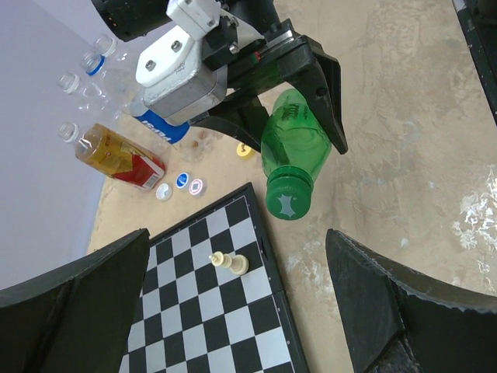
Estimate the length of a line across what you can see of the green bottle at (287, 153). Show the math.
True size ~ 5.1 cm
Edges: (262, 144), (322, 166)
Apparent size = sqrt((322 - 262)**2 + (166 - 144)**2) = 64 px
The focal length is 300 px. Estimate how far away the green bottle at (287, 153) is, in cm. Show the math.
Distance = focal length * true size / apparent size = 300 * 5.1 / 64 = 23.9 cm
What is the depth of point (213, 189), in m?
0.496
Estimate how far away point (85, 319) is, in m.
0.091
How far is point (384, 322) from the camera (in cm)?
8.6
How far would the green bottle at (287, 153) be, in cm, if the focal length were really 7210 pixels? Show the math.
Distance = focal length * true size / apparent size = 7210 * 5.1 / 64 = 574.5 cm
